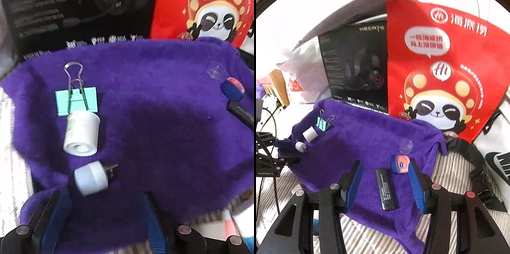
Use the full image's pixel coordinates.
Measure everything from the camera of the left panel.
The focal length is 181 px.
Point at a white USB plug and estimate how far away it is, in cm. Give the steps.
Pixel: (93, 177)
Edges: (76, 184), (116, 169)
Size in pixels = √((116 − 76)² + (184 − 169)²) = 43 px
Real size ≈ 3.5 cm
Distance from the camera = focal length × real size ÷ size in pixels = 181 × 3.5 ÷ 43 = 14.7 cm
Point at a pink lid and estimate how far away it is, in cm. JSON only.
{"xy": [234, 88], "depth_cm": 19.5}
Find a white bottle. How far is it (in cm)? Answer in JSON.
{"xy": [82, 134], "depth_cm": 14.7}
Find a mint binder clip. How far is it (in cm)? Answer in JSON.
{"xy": [76, 99], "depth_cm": 17.9}
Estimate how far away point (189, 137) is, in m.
0.178
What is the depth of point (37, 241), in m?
0.070
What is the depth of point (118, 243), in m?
0.132
